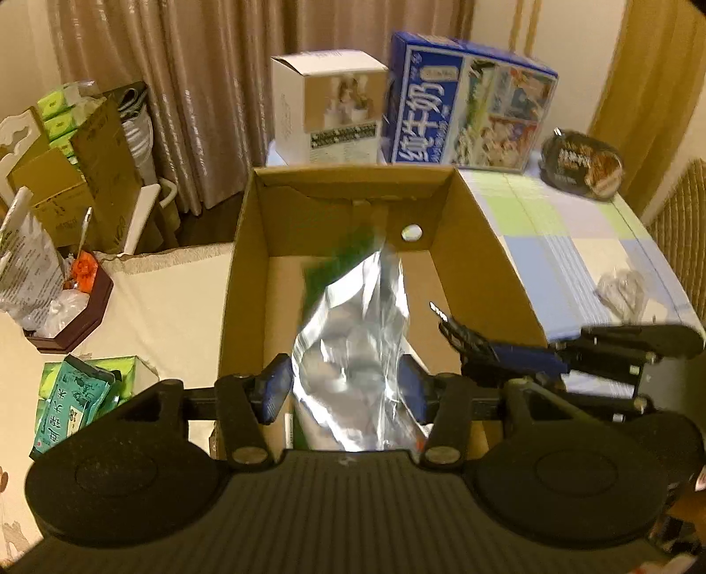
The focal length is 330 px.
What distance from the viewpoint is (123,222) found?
2.784 feet

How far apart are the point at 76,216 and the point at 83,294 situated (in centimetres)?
24.0

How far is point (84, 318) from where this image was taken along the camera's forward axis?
22.65 inches

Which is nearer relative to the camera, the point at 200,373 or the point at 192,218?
the point at 200,373

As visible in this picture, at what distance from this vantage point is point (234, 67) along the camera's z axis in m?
1.069

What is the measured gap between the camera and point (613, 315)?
1.190ft

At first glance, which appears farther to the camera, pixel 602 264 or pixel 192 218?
pixel 192 218

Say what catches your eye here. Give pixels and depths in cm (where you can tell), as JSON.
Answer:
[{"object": "wooden tray", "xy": [79, 321], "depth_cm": 56.3}, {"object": "open cardboard box", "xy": [353, 170], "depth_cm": 30.6}, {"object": "black food bowl", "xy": [583, 166], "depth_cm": 49.7}, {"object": "white box", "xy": [327, 106], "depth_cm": 39.5}, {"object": "clear plastic packet", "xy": [622, 287]}, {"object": "blue milk carton case", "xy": [468, 102], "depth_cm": 43.7}]

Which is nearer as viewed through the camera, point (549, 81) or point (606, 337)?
point (606, 337)

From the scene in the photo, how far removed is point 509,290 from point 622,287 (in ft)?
1.042

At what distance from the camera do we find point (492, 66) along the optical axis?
38.5 centimetres

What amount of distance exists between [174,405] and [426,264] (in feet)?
1.168

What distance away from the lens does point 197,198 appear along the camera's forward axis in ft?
4.852

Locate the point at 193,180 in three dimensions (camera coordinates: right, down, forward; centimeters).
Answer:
(-73.8, -47.1, 140.0)

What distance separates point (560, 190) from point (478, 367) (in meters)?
0.556

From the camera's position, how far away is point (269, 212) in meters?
0.336

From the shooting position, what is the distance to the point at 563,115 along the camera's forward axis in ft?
2.202

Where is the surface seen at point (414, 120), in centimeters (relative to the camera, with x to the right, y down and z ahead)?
(10.3, -24.7, 46.2)
